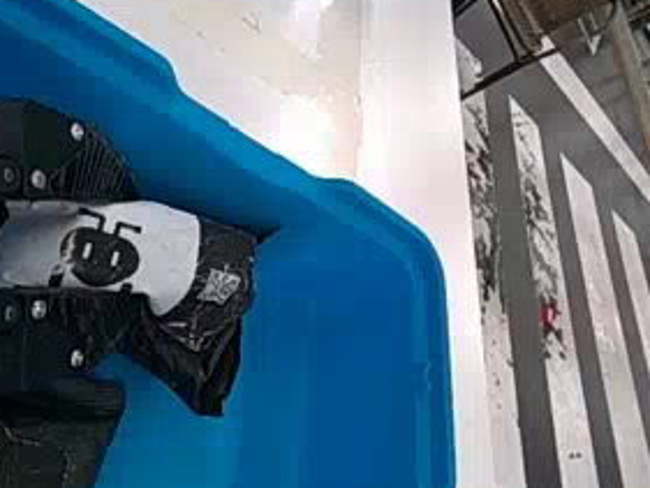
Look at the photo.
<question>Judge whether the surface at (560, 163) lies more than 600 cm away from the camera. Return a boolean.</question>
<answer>False</answer>
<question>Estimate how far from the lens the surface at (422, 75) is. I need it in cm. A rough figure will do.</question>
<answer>46 cm</answer>
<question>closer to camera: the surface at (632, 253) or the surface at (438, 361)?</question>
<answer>The surface at (438, 361)</answer>
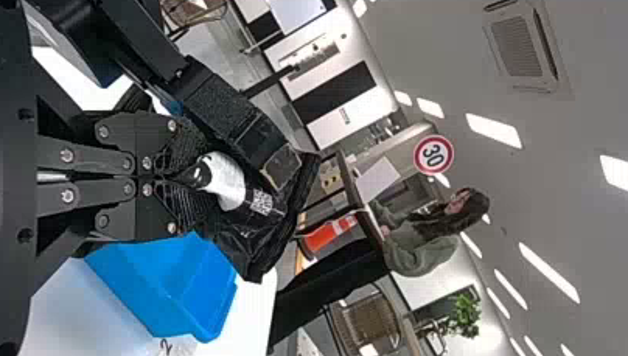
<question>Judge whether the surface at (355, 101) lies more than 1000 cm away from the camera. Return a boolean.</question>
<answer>False</answer>
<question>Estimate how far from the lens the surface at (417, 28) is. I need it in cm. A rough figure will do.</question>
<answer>439 cm</answer>
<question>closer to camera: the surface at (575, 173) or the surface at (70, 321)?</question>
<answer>The surface at (70, 321)</answer>
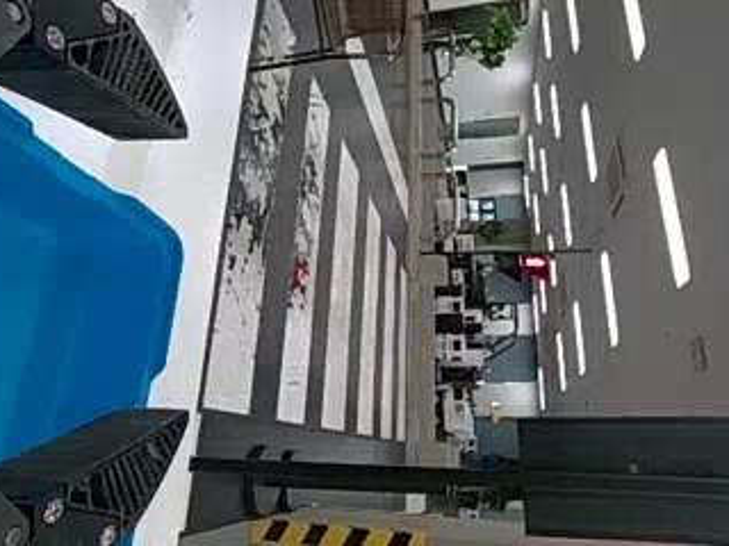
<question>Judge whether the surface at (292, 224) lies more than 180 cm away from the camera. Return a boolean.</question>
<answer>True</answer>
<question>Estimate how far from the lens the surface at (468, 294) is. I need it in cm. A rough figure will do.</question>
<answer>673 cm</answer>
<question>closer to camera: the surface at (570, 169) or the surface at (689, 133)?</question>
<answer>The surface at (689, 133)</answer>
